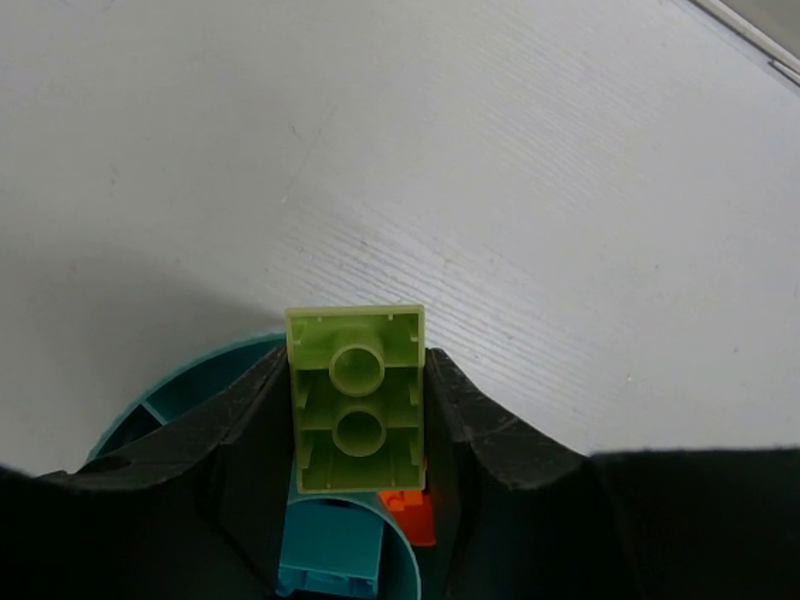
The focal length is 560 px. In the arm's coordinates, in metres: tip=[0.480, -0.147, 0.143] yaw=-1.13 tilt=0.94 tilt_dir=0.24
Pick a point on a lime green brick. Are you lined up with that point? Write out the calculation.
Lime green brick: pixel (355, 358)
Going straight down, the gripper lands at: (358, 359)
Offset right in the picture ≈ -0.004 m
Offset up in the picture ≈ 0.002 m
Picture right, in the arm's axes = (cos(yaw), sin(yaw)) = (cos(-1.13), sin(-1.13)) = (0.427, -0.904)
Picture up, in the arm's axes = (-sin(yaw), cos(yaw)) = (0.904, 0.427)
Move = offset right * picture right + offset up * picture up = -0.004 * (0.427, -0.904) + 0.002 * (0.904, 0.427) = (0.000, 0.004) m
Goal = tip + move = (0.480, -0.147) + (0.000, 0.004) = (0.480, -0.143) m
Distance to move = sqrt(0.000^2 + 0.004^2) = 0.004 m
Lined up (within 0.02 m)? 0.004 < 0.02, so yes
